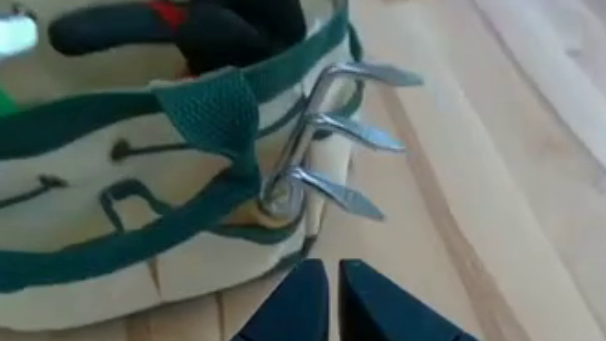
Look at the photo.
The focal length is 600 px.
Pixel x=122, y=26 lies at roughly 0.226 m from the camera.
The distance separating pixel x=586, y=149 and pixel x=520, y=318 is roughly 0.134 m.
The z-distance from the camera to pixel x=526, y=105 is 0.393 m.
From the viewpoint of this photo, pixel x=133, y=70 is 0.241 m away.
